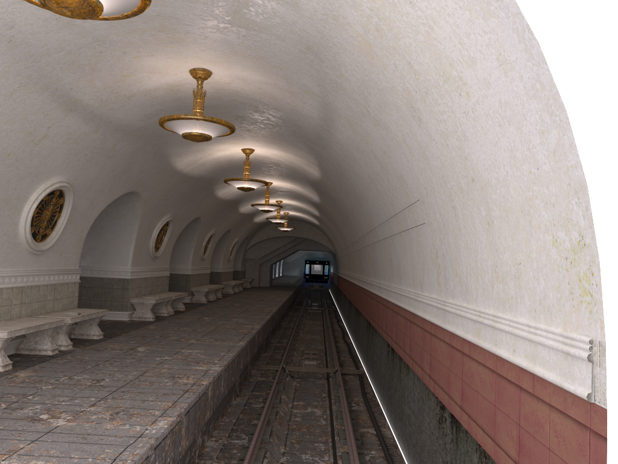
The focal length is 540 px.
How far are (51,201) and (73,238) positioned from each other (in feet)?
4.52

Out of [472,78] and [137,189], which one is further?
[137,189]

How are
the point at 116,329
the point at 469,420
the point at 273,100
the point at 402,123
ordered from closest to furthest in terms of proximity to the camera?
the point at 469,420 → the point at 402,123 → the point at 273,100 → the point at 116,329

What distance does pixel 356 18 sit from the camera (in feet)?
13.0

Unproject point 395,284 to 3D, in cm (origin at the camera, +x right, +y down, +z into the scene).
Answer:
(130, 80, 806)

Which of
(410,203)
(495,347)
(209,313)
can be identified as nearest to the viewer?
(495,347)

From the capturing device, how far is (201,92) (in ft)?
23.4

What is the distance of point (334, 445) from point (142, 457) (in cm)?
422

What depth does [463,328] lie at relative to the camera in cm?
421

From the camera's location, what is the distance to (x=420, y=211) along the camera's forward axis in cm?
547

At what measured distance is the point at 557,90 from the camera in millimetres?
2226

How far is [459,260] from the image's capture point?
4315 millimetres

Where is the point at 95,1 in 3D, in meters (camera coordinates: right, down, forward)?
(-1.38, -1.48, 3.44)

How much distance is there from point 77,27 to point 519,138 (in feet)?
15.7

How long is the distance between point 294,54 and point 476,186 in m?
2.92

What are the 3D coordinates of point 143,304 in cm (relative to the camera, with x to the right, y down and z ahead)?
(-392, 172, 1265)

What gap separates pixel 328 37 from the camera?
4.70 m

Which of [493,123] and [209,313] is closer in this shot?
[493,123]

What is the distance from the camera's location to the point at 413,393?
682 cm

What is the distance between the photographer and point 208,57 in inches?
263

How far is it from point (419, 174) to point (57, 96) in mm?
4612

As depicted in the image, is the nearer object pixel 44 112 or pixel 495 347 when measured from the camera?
pixel 495 347

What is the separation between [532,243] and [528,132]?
601 mm
